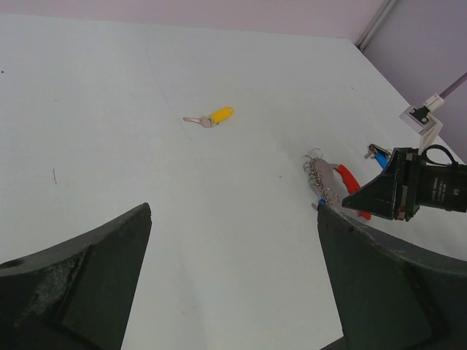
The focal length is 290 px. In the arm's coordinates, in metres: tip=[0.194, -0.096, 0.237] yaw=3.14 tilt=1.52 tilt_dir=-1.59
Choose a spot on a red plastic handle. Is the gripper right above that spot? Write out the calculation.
Red plastic handle: pixel (351, 182)
Going straight down, the gripper lands at: (179, 307)
Gap right in the image: about 0.288 m
Gap up in the image: about 0.227 m
Image right, in the arm's axes = (cos(yaw), sin(yaw)) = (cos(3.14), sin(3.14)) = (-1.000, 0.002)
Image up, in the arm's axes = (-sin(yaw), cos(yaw)) = (-0.002, -1.000)
Move = gap right * image right + gap up * image up = 0.288 * (-1.000, 0.002) + 0.227 * (-0.002, -1.000) = (-0.288, -0.226) m
Target = tip + move = (0.194, -0.096) + (-0.288, -0.226) = (-0.094, -0.322) m
Distance to move = sqrt((-0.288)^2 + (-0.226)^2) = 0.366 m
Lined up (within 0.02 m)? 0.366 >= 0.02, so no
